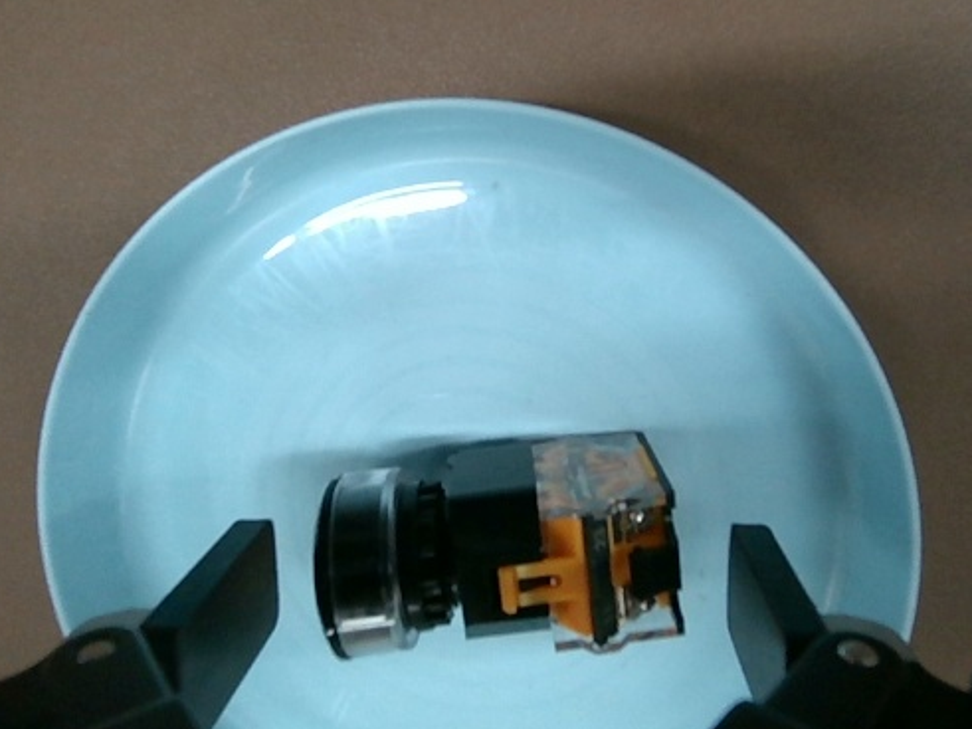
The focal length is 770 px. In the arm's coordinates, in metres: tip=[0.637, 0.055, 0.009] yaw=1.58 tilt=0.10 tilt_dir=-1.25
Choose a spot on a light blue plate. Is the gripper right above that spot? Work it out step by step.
Light blue plate: at (396, 278)
Where the gripper would land: (502, 566)
Error right in the picture ~ -0.021 m
Error up in the picture ~ 0.062 m
Picture right, in the arm's axes = (cos(yaw), sin(yaw)) = (cos(1.58), sin(1.58)) = (-0.009, 1.000)
Picture up, in the arm's axes = (-sin(yaw), cos(yaw)) = (-1.000, -0.009)
Move = error right * picture right + error up * picture up = -0.021 * (-0.009, 1.000) + 0.062 * (-1.000, -0.009) = (-0.062, -0.022) m
Goal = tip + move = (0.637, 0.055) + (-0.062, -0.022) = (0.575, 0.033) m
Distance to move = sqrt((-0.062)**2 + (-0.022)**2) = 0.066 m
Lined up (within 0.02 m)? 0.066 >= 0.02, so no
